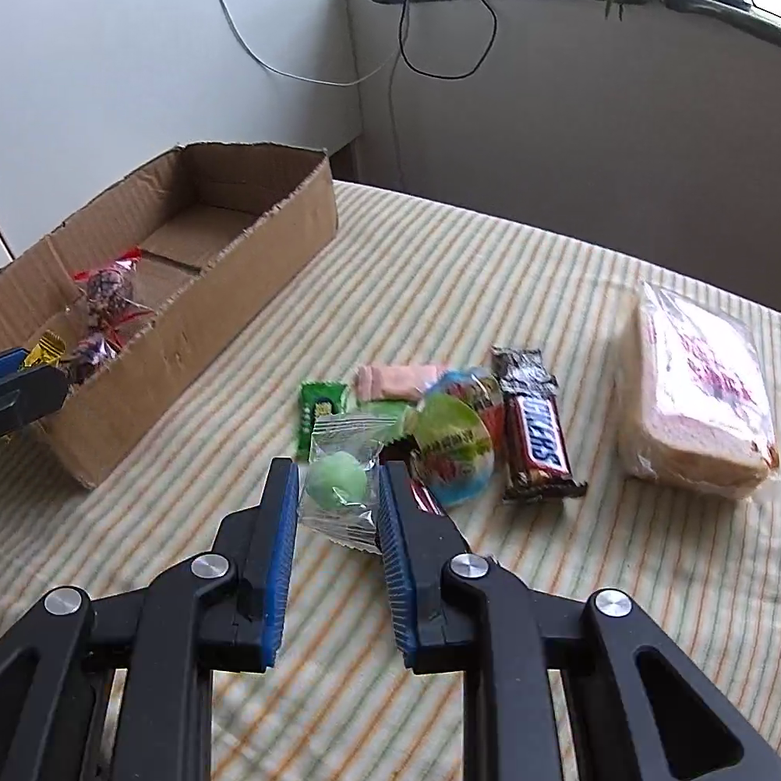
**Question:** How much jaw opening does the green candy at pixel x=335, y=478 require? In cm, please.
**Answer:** 1.5 cm.

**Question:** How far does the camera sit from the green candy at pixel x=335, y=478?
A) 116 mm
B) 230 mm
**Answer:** A)

